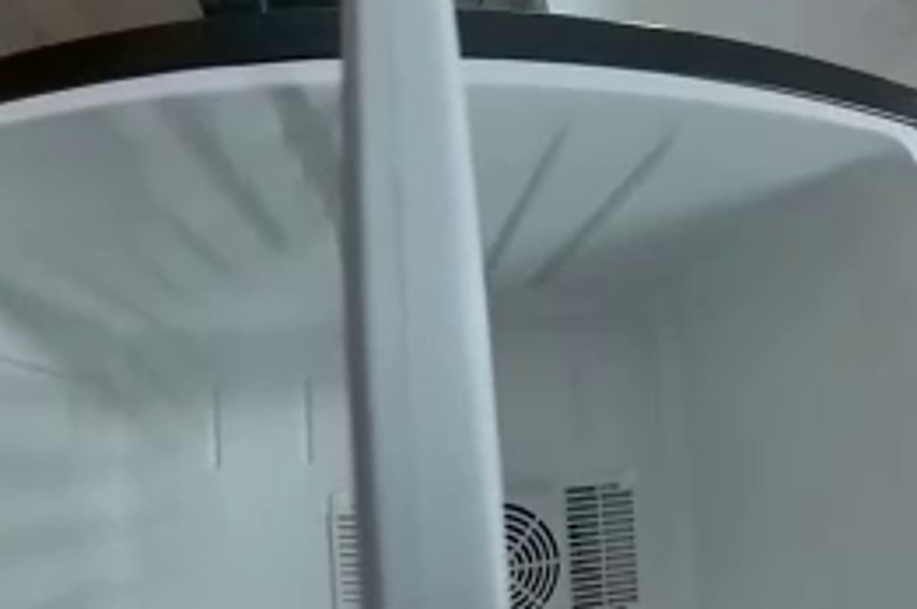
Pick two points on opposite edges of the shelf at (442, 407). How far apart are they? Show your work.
Physical size ≈ 1.9 cm
Opposite edges: (351, 417), (493, 402)
Size in the image = √((493 - 351)² + (417 - 402)²) = 143 px
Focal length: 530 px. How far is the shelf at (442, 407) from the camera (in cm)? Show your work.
Distance from the camera = focal length × physical size / size in the image = 530 × 1.9 / 143 = 7.0 cm
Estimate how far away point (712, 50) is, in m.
0.15
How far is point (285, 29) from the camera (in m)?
0.14
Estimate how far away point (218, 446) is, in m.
0.31
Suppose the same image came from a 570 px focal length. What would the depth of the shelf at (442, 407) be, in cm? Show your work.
Distance from the camera = focal length × physical size / size in the image = 570 × 1.9 / 143 = 7.6 cm
